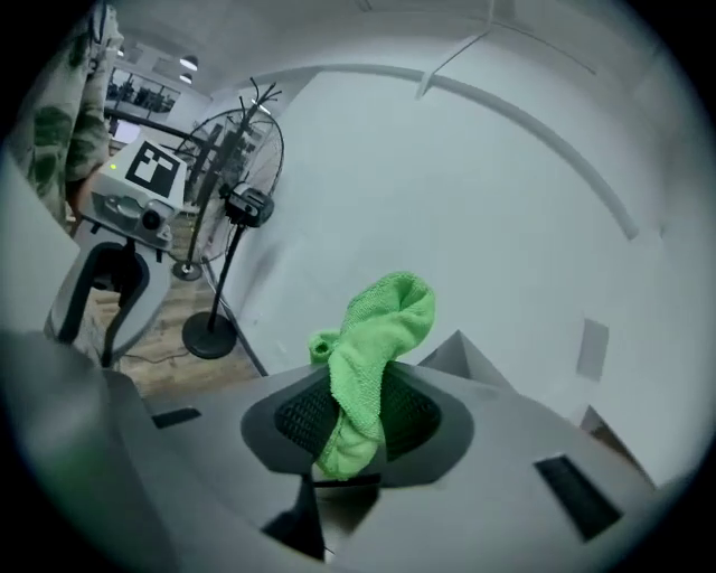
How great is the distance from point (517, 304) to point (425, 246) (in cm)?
41.9

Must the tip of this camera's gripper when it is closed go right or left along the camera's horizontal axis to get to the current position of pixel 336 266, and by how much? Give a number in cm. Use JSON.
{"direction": "left", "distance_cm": 10.8}

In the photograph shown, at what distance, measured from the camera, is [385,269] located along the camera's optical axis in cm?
68.7

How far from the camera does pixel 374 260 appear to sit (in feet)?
2.304

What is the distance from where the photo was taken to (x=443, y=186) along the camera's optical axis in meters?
0.575

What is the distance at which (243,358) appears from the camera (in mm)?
1075

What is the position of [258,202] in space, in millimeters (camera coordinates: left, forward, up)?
(445, 632, 348)

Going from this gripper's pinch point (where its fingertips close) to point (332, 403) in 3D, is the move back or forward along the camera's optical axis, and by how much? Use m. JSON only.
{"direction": "back", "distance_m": 0.020}

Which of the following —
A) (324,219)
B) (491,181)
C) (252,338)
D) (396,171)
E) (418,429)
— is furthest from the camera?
(252,338)

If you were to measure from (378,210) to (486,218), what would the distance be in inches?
16.80

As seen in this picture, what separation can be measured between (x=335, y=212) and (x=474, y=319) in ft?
2.482

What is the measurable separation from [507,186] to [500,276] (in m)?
0.355

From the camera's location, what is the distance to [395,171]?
2.118 feet

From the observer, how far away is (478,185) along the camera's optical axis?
521mm

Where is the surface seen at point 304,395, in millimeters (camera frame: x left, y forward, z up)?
(25, 64, -50)

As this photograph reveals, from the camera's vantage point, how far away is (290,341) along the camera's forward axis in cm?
91.9

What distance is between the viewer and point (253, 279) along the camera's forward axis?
3.365 feet

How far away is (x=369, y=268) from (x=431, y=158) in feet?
1.766

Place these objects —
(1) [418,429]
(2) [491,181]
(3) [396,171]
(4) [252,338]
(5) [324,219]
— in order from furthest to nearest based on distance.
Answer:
(4) [252,338] > (5) [324,219] > (3) [396,171] > (2) [491,181] > (1) [418,429]

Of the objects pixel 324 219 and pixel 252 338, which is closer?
pixel 324 219

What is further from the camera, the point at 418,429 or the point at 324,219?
the point at 324,219

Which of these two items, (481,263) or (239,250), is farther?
(239,250)

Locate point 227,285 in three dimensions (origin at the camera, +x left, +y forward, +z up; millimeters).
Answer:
(1104, 1188, -35)

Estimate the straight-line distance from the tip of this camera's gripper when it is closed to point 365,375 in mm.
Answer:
21

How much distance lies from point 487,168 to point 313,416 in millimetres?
848

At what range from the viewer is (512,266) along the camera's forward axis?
1.621ft

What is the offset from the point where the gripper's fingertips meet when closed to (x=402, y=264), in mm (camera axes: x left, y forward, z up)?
(-171, 553, 121)
